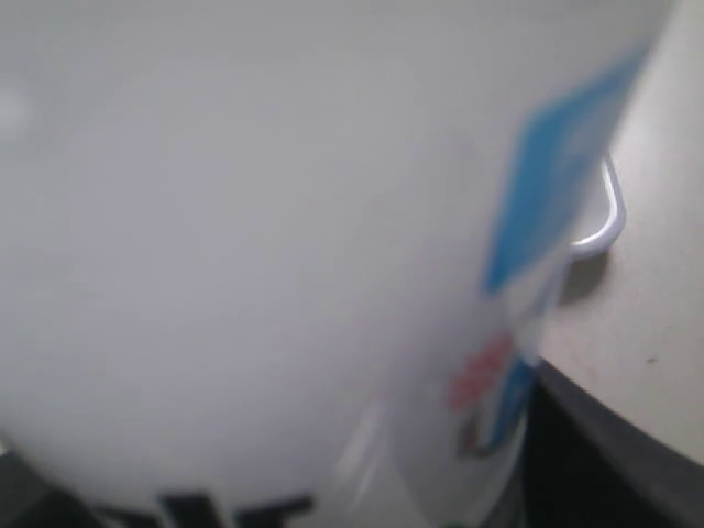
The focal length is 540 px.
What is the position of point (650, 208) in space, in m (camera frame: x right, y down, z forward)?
(0.121, -0.013, 0.221)

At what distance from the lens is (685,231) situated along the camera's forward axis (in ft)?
0.69

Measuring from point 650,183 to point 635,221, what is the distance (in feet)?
0.09

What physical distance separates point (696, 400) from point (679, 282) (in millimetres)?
48

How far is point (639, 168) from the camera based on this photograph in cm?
23.9

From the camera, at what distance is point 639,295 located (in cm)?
19.0

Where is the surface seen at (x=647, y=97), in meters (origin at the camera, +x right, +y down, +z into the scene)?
(0.152, -0.073, 0.279)

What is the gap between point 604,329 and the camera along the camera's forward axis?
180 millimetres

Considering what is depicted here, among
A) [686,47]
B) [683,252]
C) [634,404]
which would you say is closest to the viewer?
[634,404]

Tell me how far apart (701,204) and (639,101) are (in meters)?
0.08

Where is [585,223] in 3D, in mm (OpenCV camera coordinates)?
(87, -6, 202)

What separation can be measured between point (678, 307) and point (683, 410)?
1.59 inches

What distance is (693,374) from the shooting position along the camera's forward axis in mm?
167

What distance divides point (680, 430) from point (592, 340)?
3.4 cm

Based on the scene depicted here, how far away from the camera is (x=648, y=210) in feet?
0.72

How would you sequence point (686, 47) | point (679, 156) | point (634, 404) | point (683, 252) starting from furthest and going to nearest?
1. point (686, 47)
2. point (679, 156)
3. point (683, 252)
4. point (634, 404)

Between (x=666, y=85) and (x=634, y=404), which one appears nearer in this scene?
(x=634, y=404)

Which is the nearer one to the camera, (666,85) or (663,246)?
(663,246)

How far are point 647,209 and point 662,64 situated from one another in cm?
13.1

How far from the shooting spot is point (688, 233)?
21.0 cm

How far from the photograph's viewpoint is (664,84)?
0.949 ft

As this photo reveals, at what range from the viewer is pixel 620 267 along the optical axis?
199 millimetres
